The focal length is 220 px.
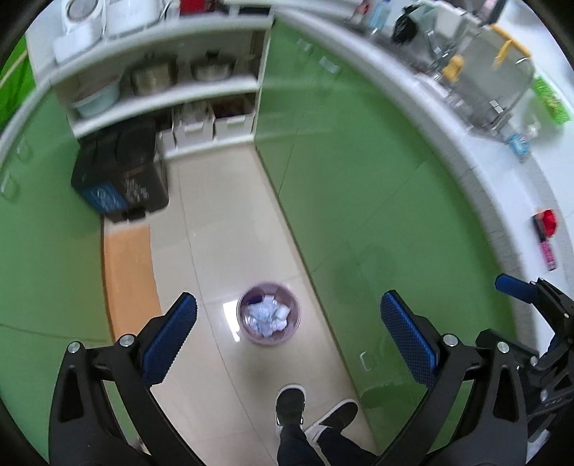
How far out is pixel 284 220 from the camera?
1064mm

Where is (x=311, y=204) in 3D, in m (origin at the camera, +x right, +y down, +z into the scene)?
(0.082, -0.095, 0.731)

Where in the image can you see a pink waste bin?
(244, 313)

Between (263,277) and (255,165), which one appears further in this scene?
(255,165)

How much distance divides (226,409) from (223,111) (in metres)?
1.459

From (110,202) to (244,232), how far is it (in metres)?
0.655

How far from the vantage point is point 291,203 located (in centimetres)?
89.8

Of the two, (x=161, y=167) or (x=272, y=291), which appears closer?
(x=272, y=291)

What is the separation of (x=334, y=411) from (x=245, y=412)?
14.76 inches

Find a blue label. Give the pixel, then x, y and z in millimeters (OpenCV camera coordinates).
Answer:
(106, 197), at (-770, -152, 702)

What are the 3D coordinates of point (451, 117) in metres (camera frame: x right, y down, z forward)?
(0.271, -0.189, 0.249)

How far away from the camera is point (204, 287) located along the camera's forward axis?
862mm

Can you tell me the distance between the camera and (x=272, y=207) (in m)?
1.082

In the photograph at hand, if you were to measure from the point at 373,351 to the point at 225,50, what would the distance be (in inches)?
56.31

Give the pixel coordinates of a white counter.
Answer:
(509,186)

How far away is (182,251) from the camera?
0.905m

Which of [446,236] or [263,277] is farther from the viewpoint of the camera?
[263,277]

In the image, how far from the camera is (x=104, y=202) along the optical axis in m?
0.721

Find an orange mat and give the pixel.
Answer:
(129, 265)

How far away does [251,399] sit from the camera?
0.696m

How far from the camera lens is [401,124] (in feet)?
0.985
